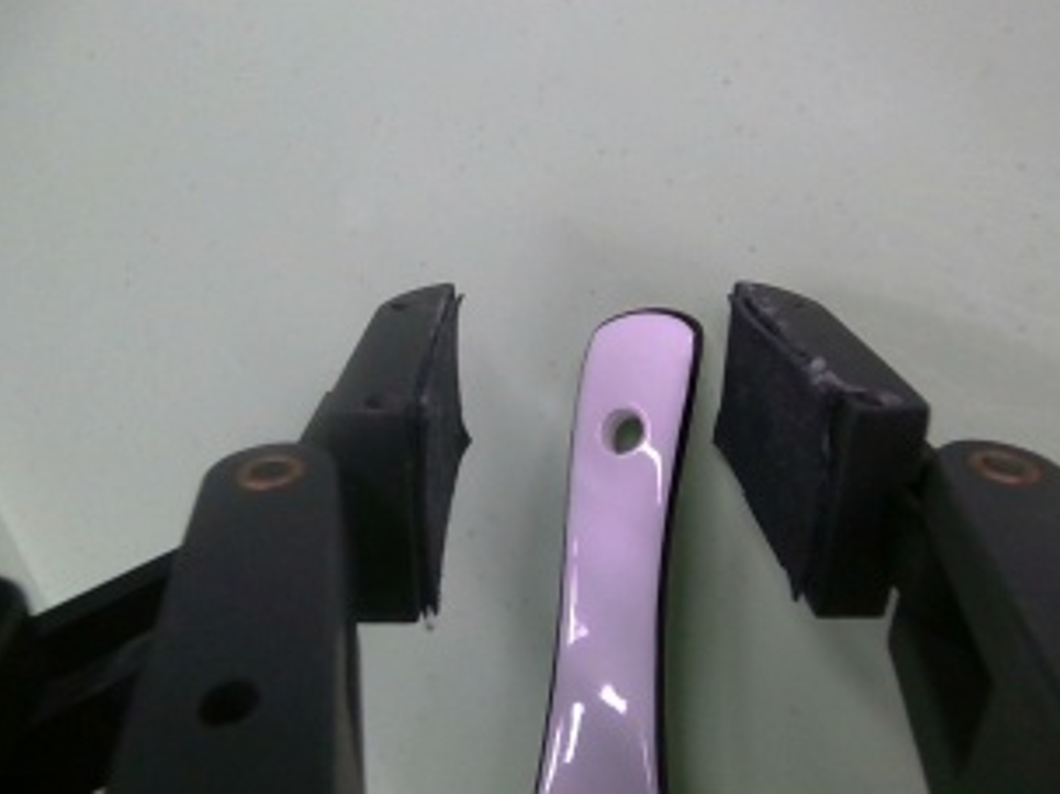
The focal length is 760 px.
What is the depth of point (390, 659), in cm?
12.6
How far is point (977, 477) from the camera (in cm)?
7.0
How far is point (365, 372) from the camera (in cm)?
8.3
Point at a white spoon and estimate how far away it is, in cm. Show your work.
Location: (606, 547)
Edges: (565, 547), (662, 556)
Apparent size = sqrt((662 - 565)**2 + (556 - 547)**2) = 97 px
Physical size ~ 1.4 cm
Distance = focal length * physical size / apparent size = 760 * 1.4 / 97 = 11.0 cm
